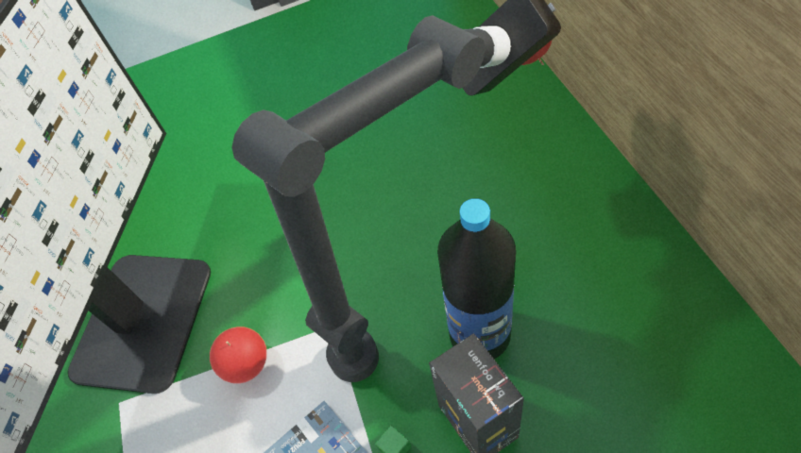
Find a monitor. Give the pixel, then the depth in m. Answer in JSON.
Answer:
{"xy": [77, 221], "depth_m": 0.821}

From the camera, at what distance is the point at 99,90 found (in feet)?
2.782

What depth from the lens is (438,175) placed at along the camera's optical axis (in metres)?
1.073

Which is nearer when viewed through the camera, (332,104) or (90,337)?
(332,104)

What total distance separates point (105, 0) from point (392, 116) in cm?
203.7

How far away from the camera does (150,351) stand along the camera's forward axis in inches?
37.29

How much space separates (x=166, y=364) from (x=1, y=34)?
486mm

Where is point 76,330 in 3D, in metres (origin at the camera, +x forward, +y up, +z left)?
(0.832, -0.136, 0.423)

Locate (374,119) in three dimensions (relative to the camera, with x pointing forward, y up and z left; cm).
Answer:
(59.1, 9.9, 2.4)

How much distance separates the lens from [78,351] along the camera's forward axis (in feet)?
3.155

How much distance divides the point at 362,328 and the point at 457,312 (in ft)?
0.406

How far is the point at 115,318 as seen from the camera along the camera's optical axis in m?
0.928

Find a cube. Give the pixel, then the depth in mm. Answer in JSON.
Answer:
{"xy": [393, 442], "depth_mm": 812}

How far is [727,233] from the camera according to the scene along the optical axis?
2.841 feet

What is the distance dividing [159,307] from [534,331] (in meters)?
0.570

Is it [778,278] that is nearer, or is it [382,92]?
[382,92]

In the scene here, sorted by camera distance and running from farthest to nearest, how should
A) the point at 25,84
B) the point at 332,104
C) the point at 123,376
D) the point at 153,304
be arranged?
the point at 153,304 > the point at 123,376 > the point at 25,84 > the point at 332,104

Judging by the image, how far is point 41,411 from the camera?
0.777m

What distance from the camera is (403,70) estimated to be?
23.57 inches
